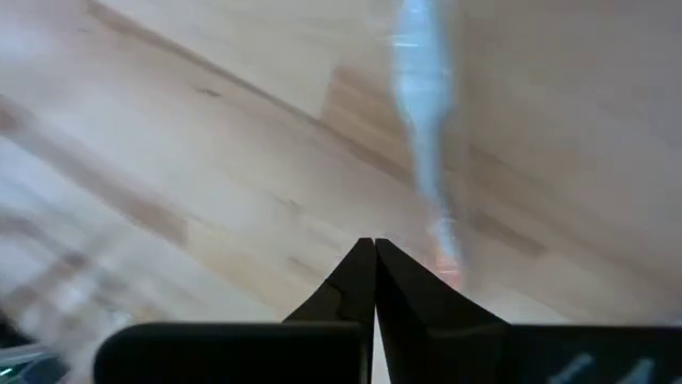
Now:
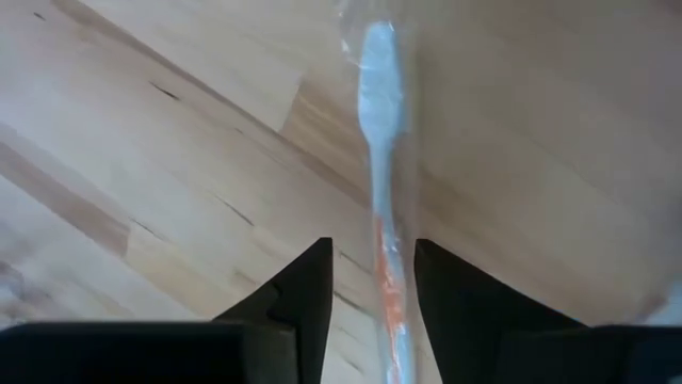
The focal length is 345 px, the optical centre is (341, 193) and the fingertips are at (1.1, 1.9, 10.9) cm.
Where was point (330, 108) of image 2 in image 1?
[368, 90]
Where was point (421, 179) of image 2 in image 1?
[472, 158]
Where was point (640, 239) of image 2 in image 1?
out of view
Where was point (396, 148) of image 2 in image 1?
[443, 127]
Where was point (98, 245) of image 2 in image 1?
[162, 239]
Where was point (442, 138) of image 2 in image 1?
[492, 113]
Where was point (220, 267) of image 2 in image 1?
[274, 254]
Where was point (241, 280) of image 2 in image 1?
[295, 264]
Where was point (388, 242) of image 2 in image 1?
[438, 223]
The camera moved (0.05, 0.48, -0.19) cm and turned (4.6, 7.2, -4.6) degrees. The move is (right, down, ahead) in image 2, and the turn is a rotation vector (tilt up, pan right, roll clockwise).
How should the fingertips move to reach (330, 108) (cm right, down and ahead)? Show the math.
Same point in image 1: (368, 90)
Lens distortion: small
Corrected for the turn = (368, 90) rotated by (-4.6, -7.2, 4.6) degrees = (331, 121)
Shift in y = 121 - 108 = 13 px
Pixels from centre = 121 - 193 = -72 px
Depth = (focal length * move down - pixels from centre * move ahead) / shift = (345 * 0.48 - (-72) * (-0.19)) / 13 = (165.6 - 13.68) / 13 = 151.92 / 13 = 11.7 cm
Right of the camera = (x - centre x) * depth / focal length = (330 - 341) * 11.7 / 345 = -0.4 cm
Down from the camera = (y - centre y) * depth / focal length = (108 - 193) * 11.7 / 345 = -2.9 cm
From the fingertips = (right, down, depth) - fingertips = (-0.4, -2.9, 11.7) - (1.1, 1.9, 10.9) = (-1.5, -4.8, 0.8) cm
Between the fingers? no
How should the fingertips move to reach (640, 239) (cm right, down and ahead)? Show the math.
Same point in image 1: out of view, so can't triangulate
Depth by eye ~ 9.9 cm
Right of the camera = (x - centre x) * depth / focal length = (640 - 341) * 9.9 / 345 = 8.6 cm
Down from the camera = (y - centre y) * depth / focal length = (239 - 193) * 9.9 / 345 = 1.3 cm
From the fingertips = (right, down, depth) - fingertips = (8.6, 1.3, 9.9) - (1.1, 1.9, 10.9) = (7.5, -0.6, -1.0) cm
Between the fingers? no
